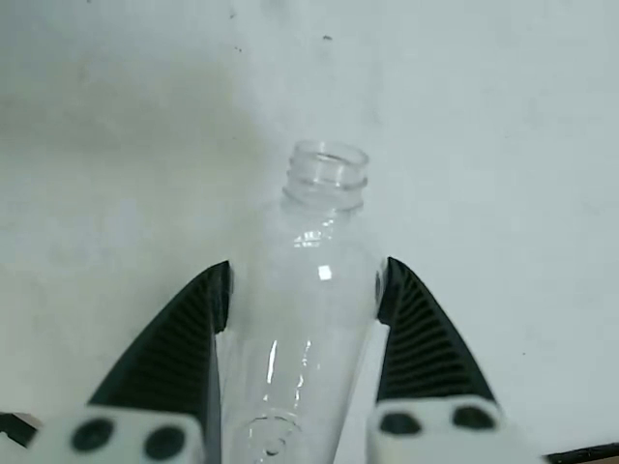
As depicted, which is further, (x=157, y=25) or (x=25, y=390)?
(x=25, y=390)

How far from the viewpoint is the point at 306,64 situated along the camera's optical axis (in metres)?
0.152

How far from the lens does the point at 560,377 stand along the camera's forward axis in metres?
0.215

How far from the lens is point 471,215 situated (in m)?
0.180

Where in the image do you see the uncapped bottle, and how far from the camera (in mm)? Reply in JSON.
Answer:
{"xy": [327, 179], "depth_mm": 168}

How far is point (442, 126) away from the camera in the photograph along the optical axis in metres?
0.165

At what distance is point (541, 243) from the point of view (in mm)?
187

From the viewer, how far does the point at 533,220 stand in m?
0.183

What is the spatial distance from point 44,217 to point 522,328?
208 mm

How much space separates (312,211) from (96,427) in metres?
0.111

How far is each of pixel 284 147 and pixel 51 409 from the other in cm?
16.3

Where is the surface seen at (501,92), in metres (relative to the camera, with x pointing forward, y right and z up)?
(0.162, 0.067, 0.052)

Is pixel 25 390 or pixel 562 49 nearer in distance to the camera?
pixel 562 49

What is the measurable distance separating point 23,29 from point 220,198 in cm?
8.4

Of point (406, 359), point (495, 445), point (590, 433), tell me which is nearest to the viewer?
point (495, 445)

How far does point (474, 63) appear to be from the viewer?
0.157m

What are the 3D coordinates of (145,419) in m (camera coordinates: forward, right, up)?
(0.075, -0.030, -0.032)

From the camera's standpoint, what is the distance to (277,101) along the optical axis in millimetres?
157
